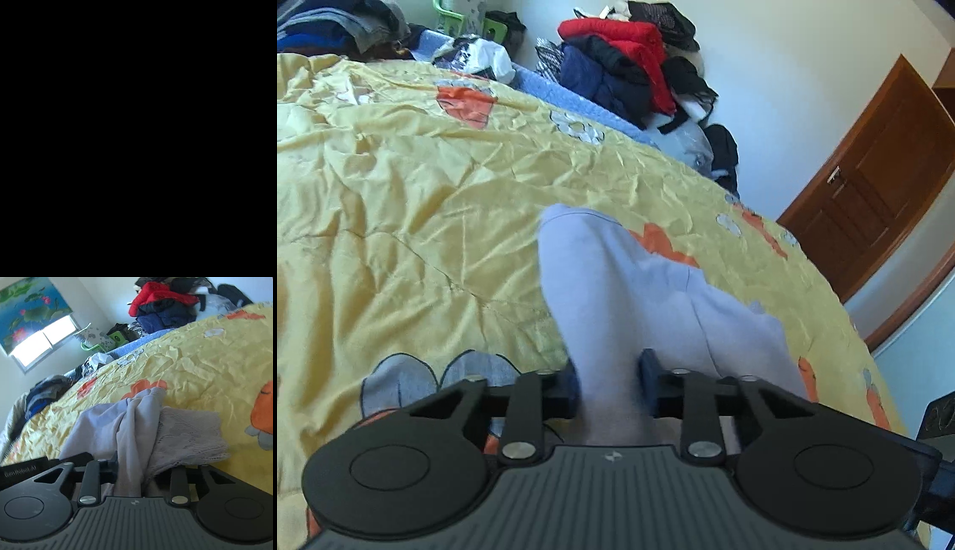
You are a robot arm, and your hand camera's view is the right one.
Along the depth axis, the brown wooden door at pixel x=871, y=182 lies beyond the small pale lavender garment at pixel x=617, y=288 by 136.3cm.
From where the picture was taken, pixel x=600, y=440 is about 10.9cm away.
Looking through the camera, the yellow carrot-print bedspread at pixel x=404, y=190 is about 17.8cm away.
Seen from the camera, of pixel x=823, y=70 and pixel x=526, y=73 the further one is pixel x=823, y=70.
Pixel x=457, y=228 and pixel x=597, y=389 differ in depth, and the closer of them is pixel x=597, y=389.
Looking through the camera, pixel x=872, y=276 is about 180.9cm away.
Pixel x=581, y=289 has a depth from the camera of 15.5cm.
